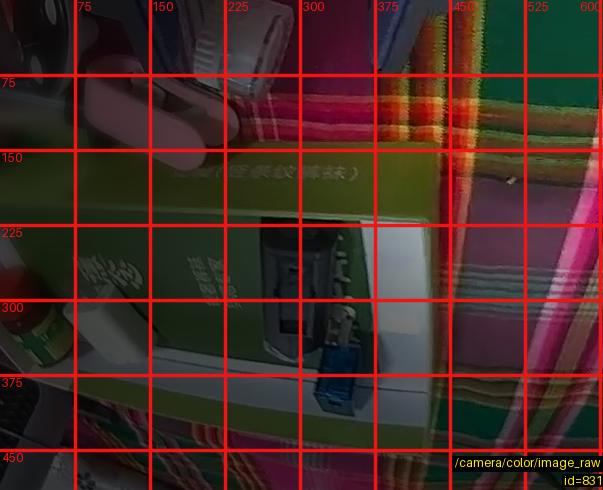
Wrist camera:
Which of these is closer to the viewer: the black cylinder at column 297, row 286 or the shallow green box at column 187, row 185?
Of the black cylinder at column 297, row 286 and the shallow green box at column 187, row 185, the shallower in depth is the shallow green box.
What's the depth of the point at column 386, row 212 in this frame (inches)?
As far as I can tell, the point at column 386, row 212 is 5.4 inches from the camera.
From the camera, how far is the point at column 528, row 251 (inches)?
The range from the camera to the point at column 528, row 251 is 7.0 inches.
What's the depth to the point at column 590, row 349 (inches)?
The point at column 590, row 349 lies at roughly 8.2 inches from the camera.
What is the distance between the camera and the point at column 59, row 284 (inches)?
The estimated depth of the point at column 59, row 284 from the camera is 10.7 inches.
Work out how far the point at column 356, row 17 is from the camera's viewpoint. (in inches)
The point at column 356, row 17 sits 5.3 inches from the camera.
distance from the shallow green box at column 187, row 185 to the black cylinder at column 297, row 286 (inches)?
In the real scene, the shallow green box at column 187, row 185 and the black cylinder at column 297, row 286 are separated by 2.1 inches, point to point.
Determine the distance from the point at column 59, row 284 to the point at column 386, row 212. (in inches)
Taking depth into account, the point at column 59, row 284 and the point at column 386, row 212 are 8.1 inches apart.
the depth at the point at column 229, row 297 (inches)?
Seen from the camera, the point at column 229, row 297 lies at a depth of 9.3 inches.
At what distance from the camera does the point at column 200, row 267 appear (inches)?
The point at column 200, row 267 sits 8.9 inches from the camera.
